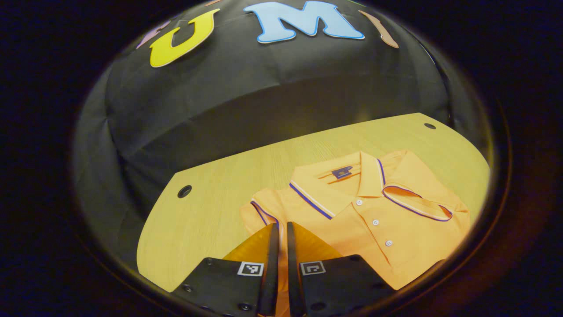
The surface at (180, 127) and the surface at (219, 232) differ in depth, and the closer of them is the surface at (219, 232).
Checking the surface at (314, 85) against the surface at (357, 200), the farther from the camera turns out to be the surface at (314, 85).
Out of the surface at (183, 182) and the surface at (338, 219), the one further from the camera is the surface at (183, 182).
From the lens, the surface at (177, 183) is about 0.362 m away.
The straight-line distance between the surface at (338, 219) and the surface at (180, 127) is 0.531 m.
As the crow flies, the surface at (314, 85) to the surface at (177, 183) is 0.538 m.
